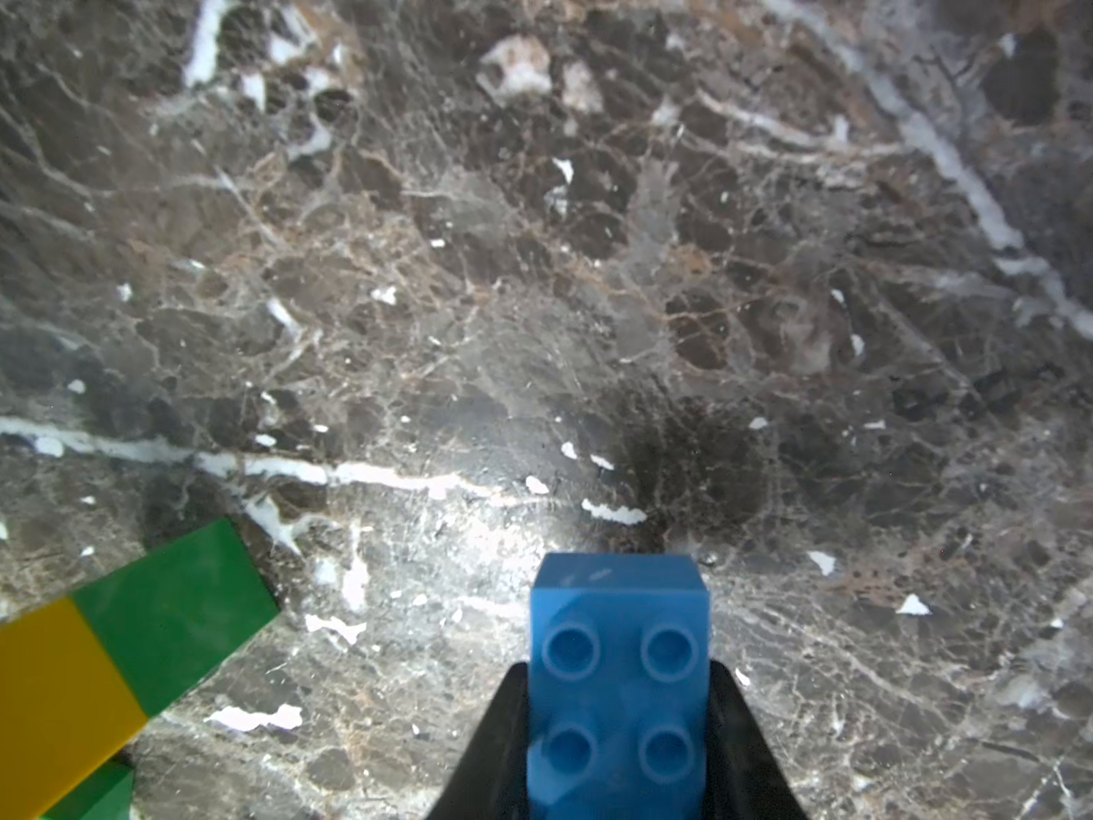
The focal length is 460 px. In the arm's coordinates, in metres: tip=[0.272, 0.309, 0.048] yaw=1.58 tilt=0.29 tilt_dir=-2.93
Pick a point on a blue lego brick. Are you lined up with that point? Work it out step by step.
Blue lego brick: pixel (618, 682)
Going straight down, the gripper lands at: (614, 684)
Gap right in the image: about 0.001 m
Gap up in the image: about 0.010 m
Image right, in the arm's axes = (cos(yaw), sin(yaw)) = (cos(1.58), sin(1.58)) = (-0.009, 1.000)
Image up, in the arm's axes = (-sin(yaw), cos(yaw)) = (-1.000, -0.009)
Move = gap right * image right + gap up * image up = 0.001 * (-0.009, 1.000) + 0.010 * (-1.000, -0.009) = (-0.010, 0.001) m
Goal = tip + move = (0.272, 0.309) + (-0.010, 0.001) = (0.262, 0.310) m
Distance to move = sqrt((-0.010)^2 + 0.001^2) = 0.010 m
Lined up (within 0.02 m)? 0.010 < 0.02, so yes
